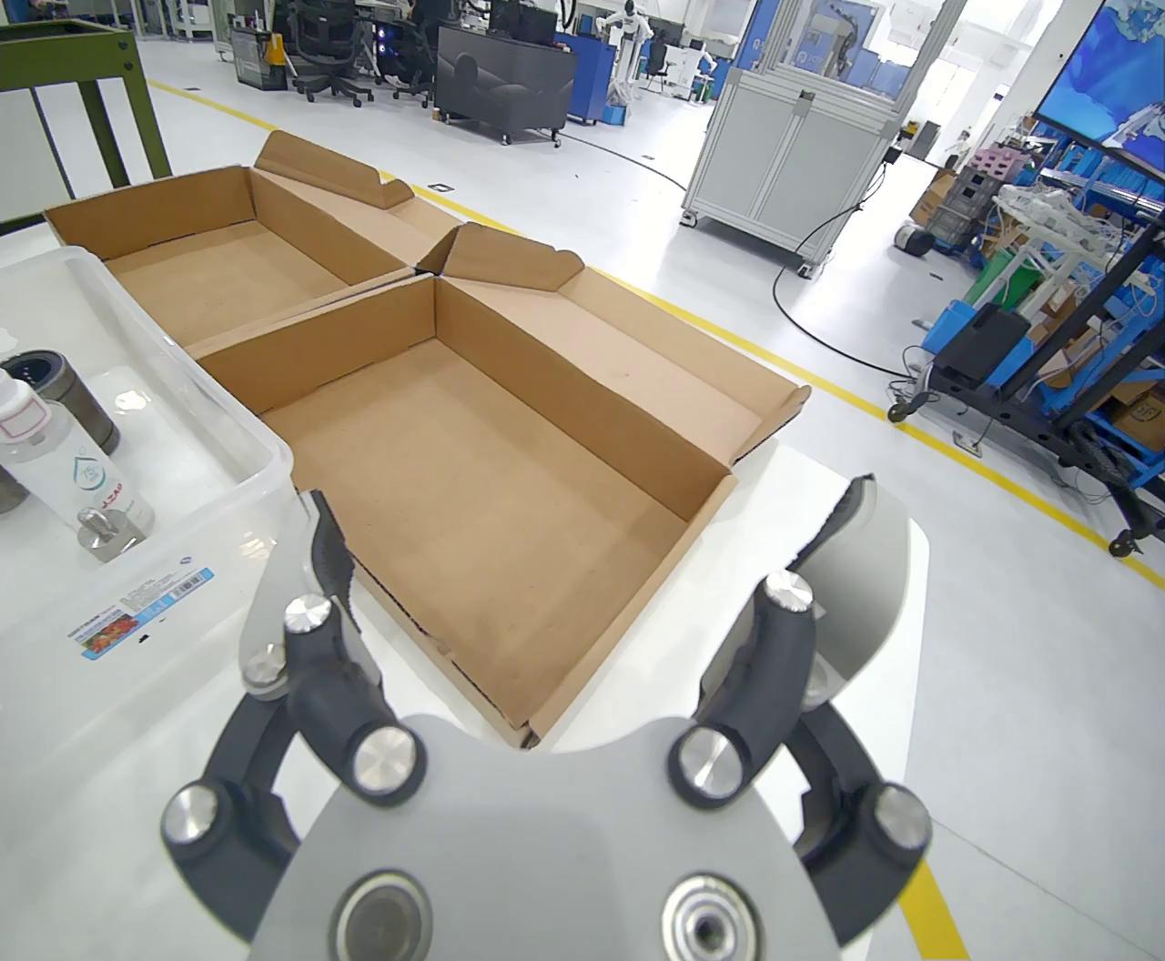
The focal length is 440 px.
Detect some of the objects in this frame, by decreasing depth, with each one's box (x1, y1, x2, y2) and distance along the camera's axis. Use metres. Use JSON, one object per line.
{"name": "black office chair", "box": [645, 36, 668, 93], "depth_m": 5.133}
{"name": "white robot", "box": [596, 0, 652, 85], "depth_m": 4.465}
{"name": "brown cardboard box", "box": [910, 168, 957, 227], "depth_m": 4.057}
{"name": "blue cabinet", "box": [555, 33, 616, 123], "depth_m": 3.760}
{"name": "black office chair", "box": [392, 21, 437, 108], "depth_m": 3.633}
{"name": "black office chair", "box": [289, 0, 373, 107], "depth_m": 3.188}
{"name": "green bin", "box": [963, 250, 1044, 309], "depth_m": 2.052}
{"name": "brown cardboard box", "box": [46, 131, 459, 349], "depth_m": 0.477}
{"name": "brown cardboard box", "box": [200, 225, 809, 745], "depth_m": 0.374}

